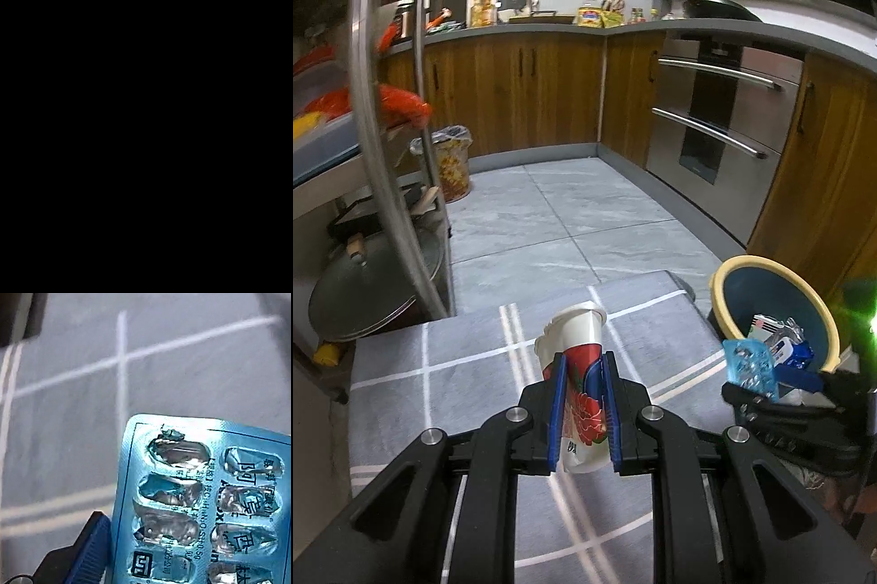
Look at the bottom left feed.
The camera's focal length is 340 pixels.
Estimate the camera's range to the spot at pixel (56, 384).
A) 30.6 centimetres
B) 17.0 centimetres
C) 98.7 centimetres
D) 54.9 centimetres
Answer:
A)
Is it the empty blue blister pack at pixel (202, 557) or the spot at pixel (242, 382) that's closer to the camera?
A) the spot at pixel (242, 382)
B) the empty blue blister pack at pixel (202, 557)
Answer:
B)
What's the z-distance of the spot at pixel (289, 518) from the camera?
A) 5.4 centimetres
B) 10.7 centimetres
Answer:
B)
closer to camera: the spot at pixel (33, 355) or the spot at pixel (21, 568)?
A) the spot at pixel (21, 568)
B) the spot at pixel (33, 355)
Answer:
A)
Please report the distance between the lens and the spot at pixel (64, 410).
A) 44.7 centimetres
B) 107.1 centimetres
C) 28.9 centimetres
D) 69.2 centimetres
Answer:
C)
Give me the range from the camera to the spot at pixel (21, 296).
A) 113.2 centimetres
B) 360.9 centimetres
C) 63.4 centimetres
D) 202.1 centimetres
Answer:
C)
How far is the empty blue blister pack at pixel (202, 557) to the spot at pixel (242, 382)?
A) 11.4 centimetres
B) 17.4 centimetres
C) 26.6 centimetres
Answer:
B)
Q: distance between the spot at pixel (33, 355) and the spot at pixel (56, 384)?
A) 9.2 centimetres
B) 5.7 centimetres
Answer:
B)
